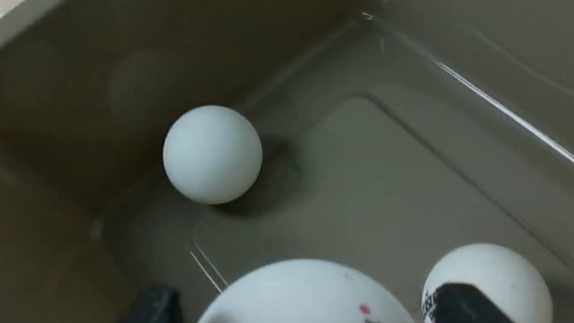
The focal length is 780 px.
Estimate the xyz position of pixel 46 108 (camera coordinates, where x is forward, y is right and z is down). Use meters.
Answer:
(0.312, -0.096, -0.021)

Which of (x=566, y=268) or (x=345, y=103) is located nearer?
(x=566, y=268)

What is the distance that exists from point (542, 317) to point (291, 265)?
0.478 ft

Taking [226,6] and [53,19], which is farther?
[226,6]

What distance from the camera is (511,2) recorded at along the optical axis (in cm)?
27.1

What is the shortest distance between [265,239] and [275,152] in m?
0.04

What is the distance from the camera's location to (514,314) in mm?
238

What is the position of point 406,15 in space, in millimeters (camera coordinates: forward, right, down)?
(341, 52, -64)

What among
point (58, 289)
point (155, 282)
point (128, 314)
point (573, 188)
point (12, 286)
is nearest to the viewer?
point (128, 314)

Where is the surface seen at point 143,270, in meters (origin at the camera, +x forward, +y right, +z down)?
(0.323, -0.059, 0.045)

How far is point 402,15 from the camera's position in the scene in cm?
34.4

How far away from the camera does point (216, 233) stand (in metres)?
0.32

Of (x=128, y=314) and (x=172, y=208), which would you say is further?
(x=172, y=208)

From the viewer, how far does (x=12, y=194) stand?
0.973 feet

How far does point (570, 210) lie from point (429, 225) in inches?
1.99

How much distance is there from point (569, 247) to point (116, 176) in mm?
188

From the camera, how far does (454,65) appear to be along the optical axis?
0.33m

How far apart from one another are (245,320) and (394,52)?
9.88 inches

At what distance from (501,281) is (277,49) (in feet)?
0.52

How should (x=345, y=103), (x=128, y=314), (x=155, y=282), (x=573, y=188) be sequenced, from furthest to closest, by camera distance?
(x=345, y=103)
(x=155, y=282)
(x=573, y=188)
(x=128, y=314)

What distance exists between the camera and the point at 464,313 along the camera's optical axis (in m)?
0.10

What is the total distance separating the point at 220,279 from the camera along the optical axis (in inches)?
12.21

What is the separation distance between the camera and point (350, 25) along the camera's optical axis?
364 millimetres
